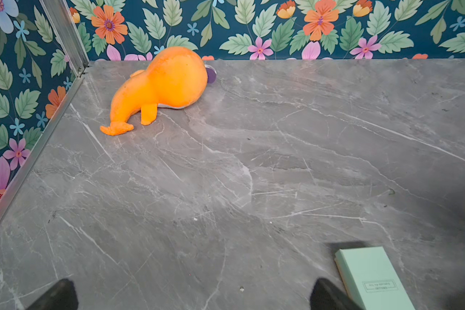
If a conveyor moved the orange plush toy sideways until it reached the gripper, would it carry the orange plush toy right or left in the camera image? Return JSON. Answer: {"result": "right"}
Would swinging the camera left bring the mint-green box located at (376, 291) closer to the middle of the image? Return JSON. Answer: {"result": "no"}
